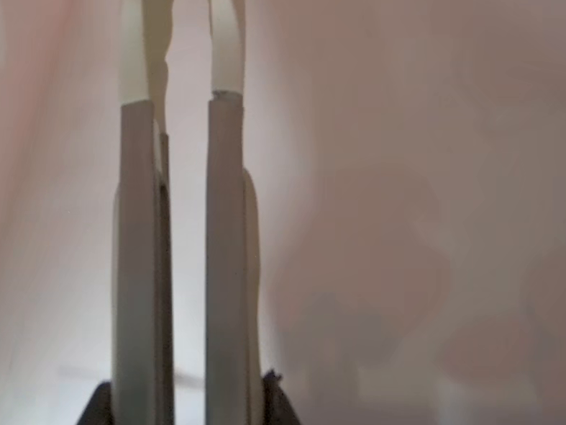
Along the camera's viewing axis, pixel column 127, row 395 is 8.2 cm out.
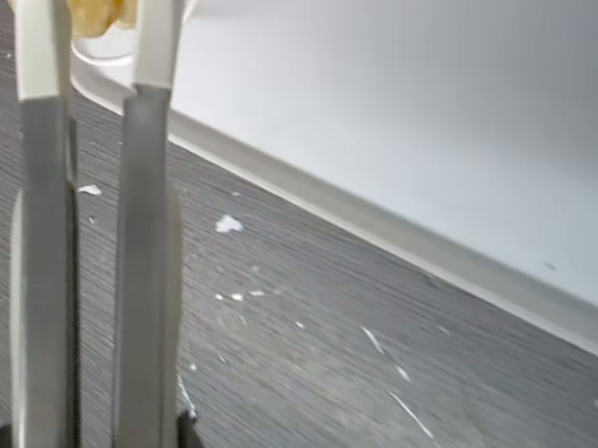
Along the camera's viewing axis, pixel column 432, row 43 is 20.3 cm out.
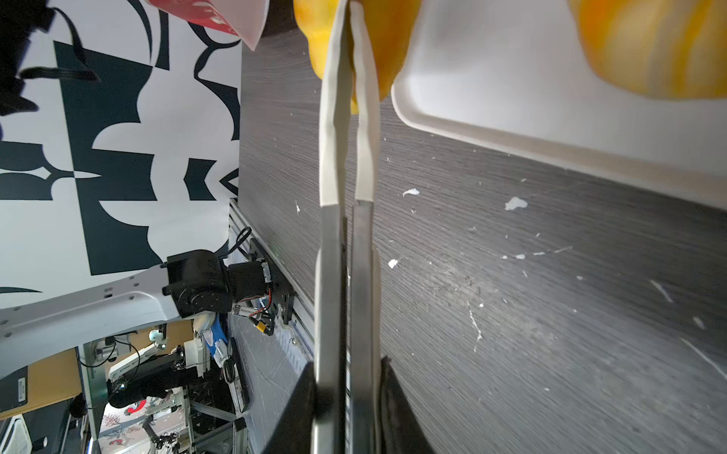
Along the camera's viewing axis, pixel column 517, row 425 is 15.1 cm out.
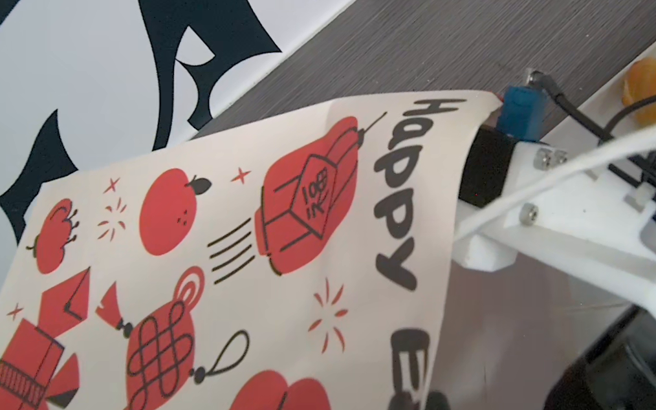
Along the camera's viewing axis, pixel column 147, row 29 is 41.9 cm out.
